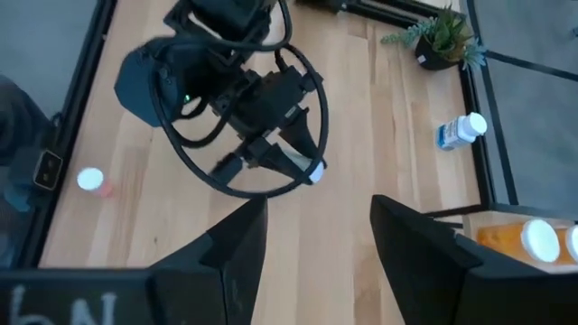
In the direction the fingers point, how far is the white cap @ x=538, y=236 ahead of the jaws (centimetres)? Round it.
17
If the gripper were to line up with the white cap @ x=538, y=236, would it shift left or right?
right
